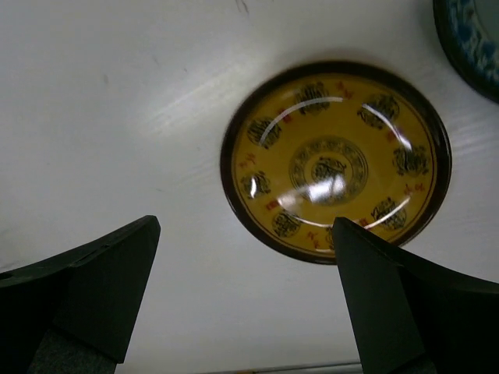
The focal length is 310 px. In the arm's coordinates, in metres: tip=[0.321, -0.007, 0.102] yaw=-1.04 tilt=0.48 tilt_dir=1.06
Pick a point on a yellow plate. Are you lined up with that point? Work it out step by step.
Yellow plate: at (337, 138)
Where the gripper would land: (279, 158)
Gap right in the picture ~ 0.039 m
Gap up in the picture ~ 0.019 m
Picture right, in the arm's axes = (cos(yaw), sin(yaw)) = (cos(-1.04), sin(-1.04)) = (0.506, -0.862)
Picture up, in the arm's axes = (-sin(yaw), cos(yaw)) = (0.862, 0.506)
Move = gap right * picture right + gap up * picture up = 0.039 * (0.506, -0.862) + 0.019 * (0.862, 0.506) = (0.036, -0.024) m
Goal = tip + move = (0.321, -0.007) + (0.036, -0.024) = (0.357, -0.031) m
Length of the move = sqrt(0.036**2 + (-0.024)**2) = 0.043 m
Lined up (within 0.02 m)? 0.043 >= 0.02, so no
